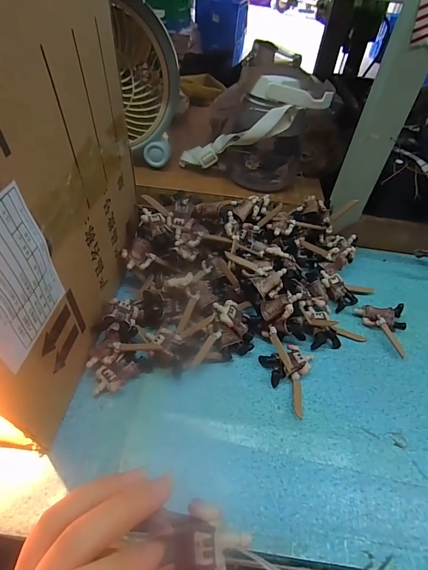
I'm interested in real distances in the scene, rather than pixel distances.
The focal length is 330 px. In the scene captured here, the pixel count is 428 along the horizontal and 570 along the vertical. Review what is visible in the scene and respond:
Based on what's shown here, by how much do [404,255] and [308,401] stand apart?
0.332 metres

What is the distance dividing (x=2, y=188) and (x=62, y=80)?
106 mm

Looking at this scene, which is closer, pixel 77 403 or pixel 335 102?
pixel 77 403

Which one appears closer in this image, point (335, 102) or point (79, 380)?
point (79, 380)

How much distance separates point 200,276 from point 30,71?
0.890ft

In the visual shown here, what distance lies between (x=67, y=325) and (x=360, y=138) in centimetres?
41.5

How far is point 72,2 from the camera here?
245mm

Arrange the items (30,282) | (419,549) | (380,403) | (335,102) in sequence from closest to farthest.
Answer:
1. (30,282)
2. (419,549)
3. (380,403)
4. (335,102)

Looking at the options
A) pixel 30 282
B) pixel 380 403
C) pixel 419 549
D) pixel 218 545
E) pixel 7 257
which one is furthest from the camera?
pixel 380 403

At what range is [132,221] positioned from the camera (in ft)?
1.458

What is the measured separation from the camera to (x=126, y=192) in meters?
0.416

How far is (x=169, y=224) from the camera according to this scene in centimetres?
42.9

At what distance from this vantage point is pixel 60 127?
9.78 inches

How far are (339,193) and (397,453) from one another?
1.107ft

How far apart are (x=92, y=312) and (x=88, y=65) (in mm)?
228

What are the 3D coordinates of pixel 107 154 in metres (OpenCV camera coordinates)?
(-0.110, -0.134, 0.337)

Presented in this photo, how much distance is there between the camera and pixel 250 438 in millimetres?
320

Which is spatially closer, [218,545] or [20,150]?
[218,545]

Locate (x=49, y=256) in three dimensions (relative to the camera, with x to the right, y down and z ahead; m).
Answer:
(-0.126, -0.022, 0.252)

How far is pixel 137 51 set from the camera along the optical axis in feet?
1.474

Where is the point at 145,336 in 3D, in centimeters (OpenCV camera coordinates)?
(-7.7, 5.8, 36.9)

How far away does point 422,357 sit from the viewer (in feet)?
1.319

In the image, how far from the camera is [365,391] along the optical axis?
1.198ft
